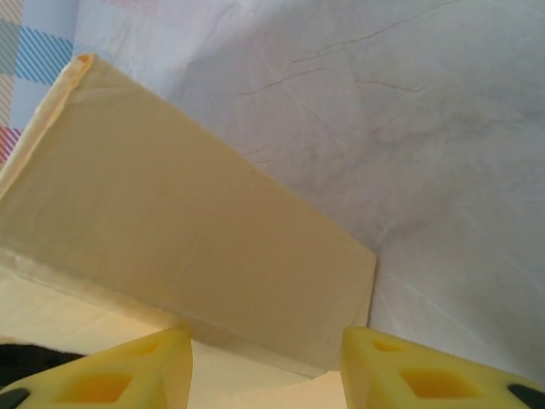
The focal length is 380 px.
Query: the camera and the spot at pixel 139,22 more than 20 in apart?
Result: no
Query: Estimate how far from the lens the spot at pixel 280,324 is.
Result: 10.2 cm
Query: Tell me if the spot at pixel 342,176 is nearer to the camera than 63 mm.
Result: no
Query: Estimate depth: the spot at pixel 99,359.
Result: 7.3 cm
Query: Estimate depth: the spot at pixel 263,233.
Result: 9.7 cm
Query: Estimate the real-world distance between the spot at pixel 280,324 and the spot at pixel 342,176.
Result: 6.2 cm
